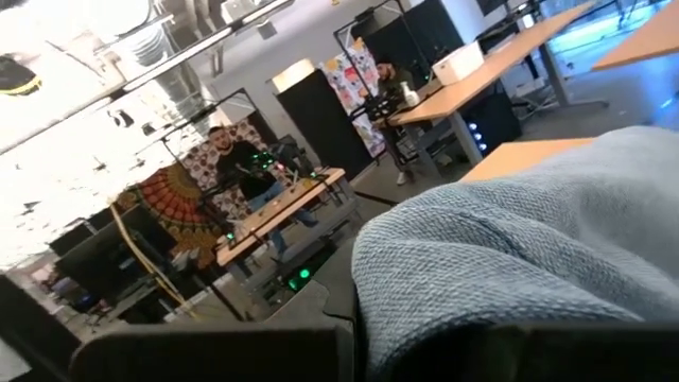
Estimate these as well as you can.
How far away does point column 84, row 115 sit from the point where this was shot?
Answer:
301.8 cm
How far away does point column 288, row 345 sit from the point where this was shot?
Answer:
3.5 cm
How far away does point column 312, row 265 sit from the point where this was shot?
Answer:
287.3 cm
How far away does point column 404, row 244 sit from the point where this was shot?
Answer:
7.4 cm
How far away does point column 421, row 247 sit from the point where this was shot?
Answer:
7.2 cm
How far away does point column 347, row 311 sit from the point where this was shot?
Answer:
6.5 cm
